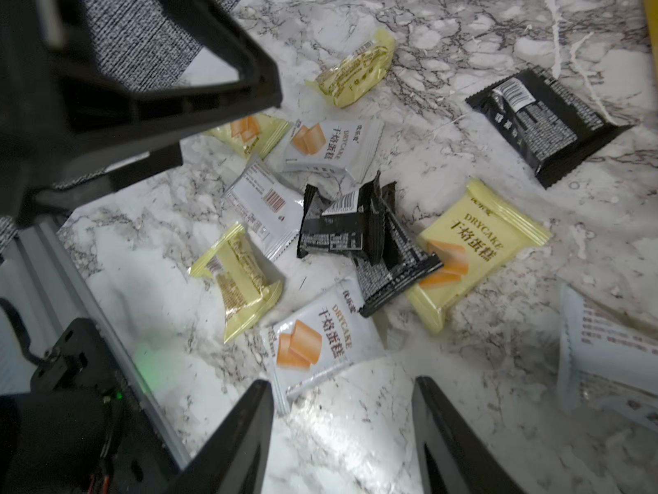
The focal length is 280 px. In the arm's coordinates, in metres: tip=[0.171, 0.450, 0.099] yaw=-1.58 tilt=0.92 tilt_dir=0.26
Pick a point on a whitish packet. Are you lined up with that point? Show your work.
Whitish packet: at (325, 338)
Where the gripper would land, going straight down: (388, 386)
Error right in the picture ≈ -0.036 m
Error up in the picture ≈ 0.026 m
Picture right, in the arm's axes = (cos(yaw), sin(yaw)) = (cos(-1.58), sin(-1.58)) = (-0.009, -1.000)
Picture up, in the arm's axes = (-sin(yaw), cos(yaw)) = (1.000, -0.009)
Move = error right · picture right + error up · picture up = -0.036 · (-0.009, -1.000) + 0.026 · (1.000, -0.009) = (0.026, 0.036) m
Target = tip + move = (0.171, 0.450) + (0.026, 0.036) = (0.197, 0.486) m
Length of the move = √(0.026² + 0.036²) = 0.044 m
Lined up (within 0.02 m)? 0.044 ≥ 0.02, so no
